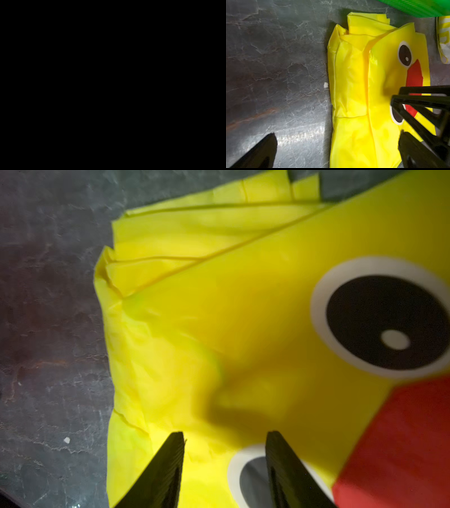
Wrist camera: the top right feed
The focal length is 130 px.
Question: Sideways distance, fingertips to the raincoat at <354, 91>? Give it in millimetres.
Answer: 22 millimetres right to line up with the raincoat at <354, 91>.

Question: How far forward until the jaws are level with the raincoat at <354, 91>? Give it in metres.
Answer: I'd say 0.078 metres.

